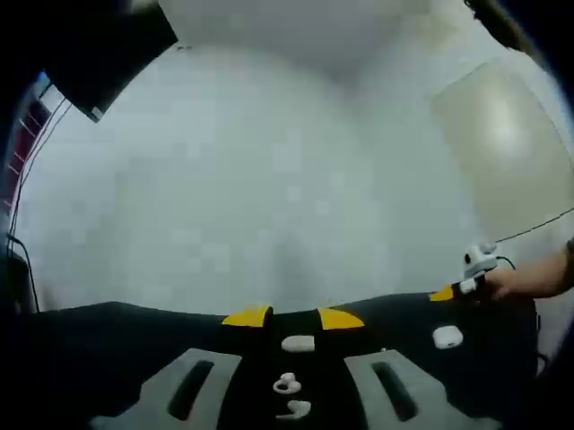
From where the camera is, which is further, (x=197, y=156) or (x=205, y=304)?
(x=197, y=156)

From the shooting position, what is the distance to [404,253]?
2.648ft

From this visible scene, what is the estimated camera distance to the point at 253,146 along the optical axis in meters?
0.754

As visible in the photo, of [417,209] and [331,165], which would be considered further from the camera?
[331,165]

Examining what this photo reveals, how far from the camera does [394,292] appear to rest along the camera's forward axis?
828 millimetres

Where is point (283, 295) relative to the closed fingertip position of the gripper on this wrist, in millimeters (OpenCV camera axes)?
(-38, 217, 525)

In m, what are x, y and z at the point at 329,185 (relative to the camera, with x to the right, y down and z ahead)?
(0.160, -0.163, 0.867)

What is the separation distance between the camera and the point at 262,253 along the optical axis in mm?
657

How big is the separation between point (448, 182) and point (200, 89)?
4.144 feet

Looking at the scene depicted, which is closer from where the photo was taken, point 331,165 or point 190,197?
point 190,197

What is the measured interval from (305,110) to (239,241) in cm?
80.2

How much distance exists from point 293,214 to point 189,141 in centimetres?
52.7

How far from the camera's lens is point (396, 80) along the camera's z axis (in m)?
0.787

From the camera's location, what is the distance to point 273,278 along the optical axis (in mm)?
650

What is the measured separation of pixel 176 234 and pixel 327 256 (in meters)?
0.584

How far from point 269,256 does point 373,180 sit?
743mm

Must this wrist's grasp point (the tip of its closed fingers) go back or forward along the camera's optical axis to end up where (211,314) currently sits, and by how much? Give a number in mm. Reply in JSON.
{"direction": "forward", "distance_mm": 392}

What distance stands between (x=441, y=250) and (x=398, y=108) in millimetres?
784

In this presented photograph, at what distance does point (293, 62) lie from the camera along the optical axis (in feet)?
3.556

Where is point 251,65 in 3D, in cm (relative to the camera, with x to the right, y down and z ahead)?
(-28.3, -100.9, 90.6)

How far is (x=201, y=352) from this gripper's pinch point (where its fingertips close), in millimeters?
78

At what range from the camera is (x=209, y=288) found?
1.803 feet

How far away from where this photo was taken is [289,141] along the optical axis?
840mm

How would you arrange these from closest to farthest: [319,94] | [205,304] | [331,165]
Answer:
[205,304] → [331,165] → [319,94]

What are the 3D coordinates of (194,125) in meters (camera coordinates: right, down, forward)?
(-0.435, -0.410, 0.661)

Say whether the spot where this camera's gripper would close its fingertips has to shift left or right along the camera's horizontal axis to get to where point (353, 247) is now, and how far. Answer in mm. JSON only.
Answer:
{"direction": "right", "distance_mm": 271}

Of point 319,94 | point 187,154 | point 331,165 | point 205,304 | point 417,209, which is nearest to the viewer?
point 205,304
